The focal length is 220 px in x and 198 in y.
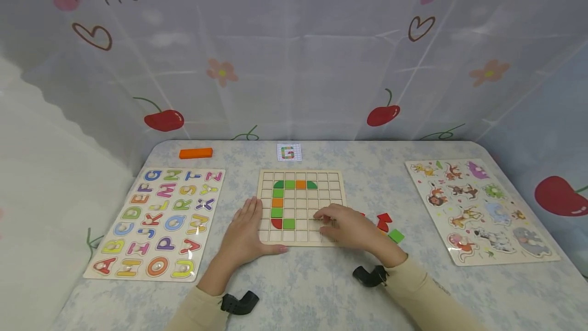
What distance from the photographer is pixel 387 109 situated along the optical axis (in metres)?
0.609

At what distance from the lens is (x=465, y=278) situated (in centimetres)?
43.0

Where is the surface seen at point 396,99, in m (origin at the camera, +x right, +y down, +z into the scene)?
(0.282, -0.197, 0.591)

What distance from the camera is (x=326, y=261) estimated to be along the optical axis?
0.456 meters

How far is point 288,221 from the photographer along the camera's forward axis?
50.7 centimetres

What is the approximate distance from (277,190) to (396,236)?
29.8cm

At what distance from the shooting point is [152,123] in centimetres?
60.4

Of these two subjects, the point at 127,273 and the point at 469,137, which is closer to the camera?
the point at 127,273

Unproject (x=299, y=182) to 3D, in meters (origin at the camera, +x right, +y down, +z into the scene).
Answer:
(0.019, 0.050, 0.578)

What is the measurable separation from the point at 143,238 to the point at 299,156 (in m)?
0.436

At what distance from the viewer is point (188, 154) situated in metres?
0.634

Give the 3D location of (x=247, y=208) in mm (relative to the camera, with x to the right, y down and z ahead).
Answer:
(-106, 113, 519)

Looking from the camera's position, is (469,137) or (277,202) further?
(469,137)

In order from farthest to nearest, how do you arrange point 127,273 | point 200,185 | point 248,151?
point 248,151 > point 200,185 > point 127,273

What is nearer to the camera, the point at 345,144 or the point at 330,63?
the point at 330,63

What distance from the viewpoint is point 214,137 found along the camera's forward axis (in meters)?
0.679

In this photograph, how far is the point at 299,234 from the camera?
1.614ft

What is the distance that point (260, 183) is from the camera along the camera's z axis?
1.896 feet

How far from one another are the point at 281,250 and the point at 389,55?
19.77 inches

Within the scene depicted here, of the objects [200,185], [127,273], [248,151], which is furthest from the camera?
[248,151]

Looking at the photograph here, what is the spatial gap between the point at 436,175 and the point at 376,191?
179mm

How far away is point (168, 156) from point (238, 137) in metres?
0.214

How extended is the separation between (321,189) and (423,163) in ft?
0.998
